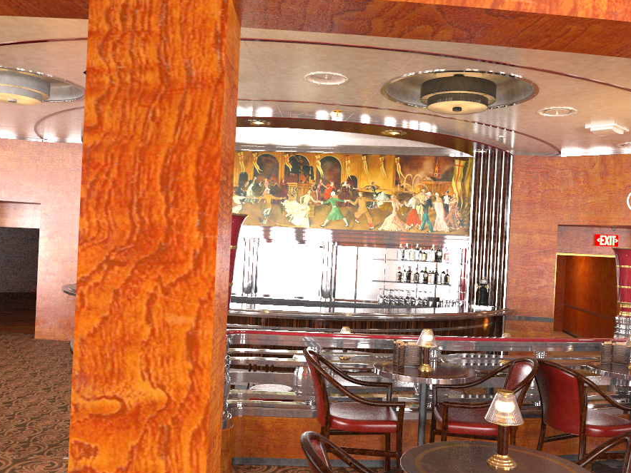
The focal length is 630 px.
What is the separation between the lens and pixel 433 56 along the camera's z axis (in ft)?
18.6

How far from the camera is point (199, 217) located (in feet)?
5.16

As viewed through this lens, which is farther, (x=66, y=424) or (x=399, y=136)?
(x=399, y=136)

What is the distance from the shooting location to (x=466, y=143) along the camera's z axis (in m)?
9.42

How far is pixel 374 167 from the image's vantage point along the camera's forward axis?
36.1 ft

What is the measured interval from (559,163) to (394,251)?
121 inches

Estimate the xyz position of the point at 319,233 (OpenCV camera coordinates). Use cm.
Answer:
(8, -5, 1106)

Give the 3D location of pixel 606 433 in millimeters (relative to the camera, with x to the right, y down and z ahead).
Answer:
(1739, 1179, 3708)

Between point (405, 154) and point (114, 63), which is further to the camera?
point (405, 154)

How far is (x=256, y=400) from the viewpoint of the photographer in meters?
4.68

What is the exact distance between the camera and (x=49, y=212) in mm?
11552

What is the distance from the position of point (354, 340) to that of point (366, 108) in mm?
4261

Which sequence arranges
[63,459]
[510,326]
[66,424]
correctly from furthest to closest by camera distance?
[510,326]
[66,424]
[63,459]

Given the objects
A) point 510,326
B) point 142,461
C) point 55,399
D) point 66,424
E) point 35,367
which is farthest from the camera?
point 510,326

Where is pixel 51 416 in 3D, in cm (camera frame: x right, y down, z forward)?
(-269, 184, 647)

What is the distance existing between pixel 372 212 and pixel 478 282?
2.16 metres

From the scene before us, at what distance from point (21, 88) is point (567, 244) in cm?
848

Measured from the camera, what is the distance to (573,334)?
15534 millimetres

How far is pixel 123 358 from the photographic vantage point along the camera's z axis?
1565mm

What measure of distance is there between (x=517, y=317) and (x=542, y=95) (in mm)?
4563

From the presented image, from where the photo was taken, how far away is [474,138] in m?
9.26

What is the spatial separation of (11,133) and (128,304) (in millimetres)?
10942

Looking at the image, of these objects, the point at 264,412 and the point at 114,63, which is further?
the point at 264,412
